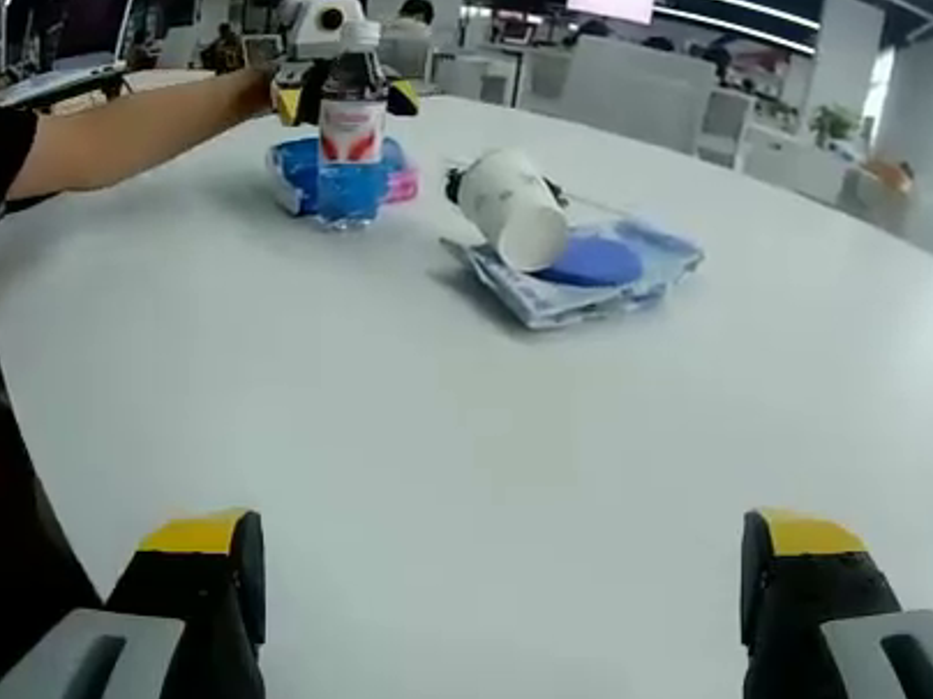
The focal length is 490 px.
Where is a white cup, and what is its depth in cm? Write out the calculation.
Location: (506, 199)
Edge pixels: (485, 235), (546, 185)
Size in the image = sqrt((546 - 485)^2 + (235 - 185)^2) = 79 px
Real size ≈ 5.7 cm
Depth = focal length * real size / size in the image = 490 * 5.7 / 79 = 35.4 cm
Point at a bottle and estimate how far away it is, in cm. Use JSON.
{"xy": [352, 98], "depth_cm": 37.3}
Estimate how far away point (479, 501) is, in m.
0.198
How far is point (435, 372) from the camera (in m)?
0.268
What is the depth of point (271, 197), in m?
0.468
